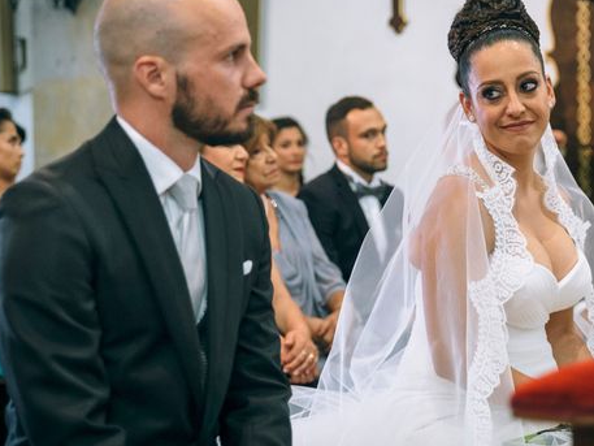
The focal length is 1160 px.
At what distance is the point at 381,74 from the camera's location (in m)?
8.21

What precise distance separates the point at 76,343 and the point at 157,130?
0.44m

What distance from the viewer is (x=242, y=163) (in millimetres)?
4923

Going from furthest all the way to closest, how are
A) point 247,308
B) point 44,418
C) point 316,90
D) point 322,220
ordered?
point 316,90, point 322,220, point 247,308, point 44,418

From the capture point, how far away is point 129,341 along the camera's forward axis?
2.10 m

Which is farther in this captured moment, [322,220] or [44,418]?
[322,220]

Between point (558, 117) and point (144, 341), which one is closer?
point (144, 341)

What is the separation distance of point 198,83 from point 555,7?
5594 mm

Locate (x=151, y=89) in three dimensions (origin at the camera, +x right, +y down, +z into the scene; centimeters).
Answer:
(-27, -25, 215)

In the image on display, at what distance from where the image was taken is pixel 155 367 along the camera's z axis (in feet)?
6.89

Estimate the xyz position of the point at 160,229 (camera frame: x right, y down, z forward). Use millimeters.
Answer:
(-250, 12, 2127)

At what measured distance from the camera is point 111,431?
6.59ft

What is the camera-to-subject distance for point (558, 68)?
729cm

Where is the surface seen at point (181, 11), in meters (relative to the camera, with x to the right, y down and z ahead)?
(-0.21, -0.39, 2.13)

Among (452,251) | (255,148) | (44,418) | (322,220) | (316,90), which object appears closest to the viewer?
(44,418)

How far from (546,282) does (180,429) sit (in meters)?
1.39

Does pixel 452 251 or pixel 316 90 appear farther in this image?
pixel 316 90

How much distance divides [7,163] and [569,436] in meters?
3.82

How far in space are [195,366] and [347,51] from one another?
21.3 feet

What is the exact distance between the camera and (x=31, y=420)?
2.00m

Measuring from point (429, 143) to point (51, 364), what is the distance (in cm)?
178

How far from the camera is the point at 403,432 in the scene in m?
3.10

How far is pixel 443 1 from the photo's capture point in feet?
26.0
